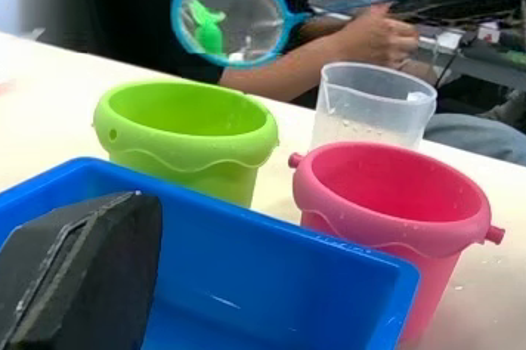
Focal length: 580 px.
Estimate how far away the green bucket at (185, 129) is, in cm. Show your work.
Real size ≈ 10.6 cm
Edges: (101, 101), (268, 158)
Size in pixels = √((268 - 101)² + (158 - 101)²) = 176 px
Distance from the camera = focal length × real size / size in pixels = 580 × 10.6 / 176 = 34.9 cm
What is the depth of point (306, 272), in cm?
28.4
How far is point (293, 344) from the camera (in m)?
0.30
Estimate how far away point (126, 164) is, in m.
0.33
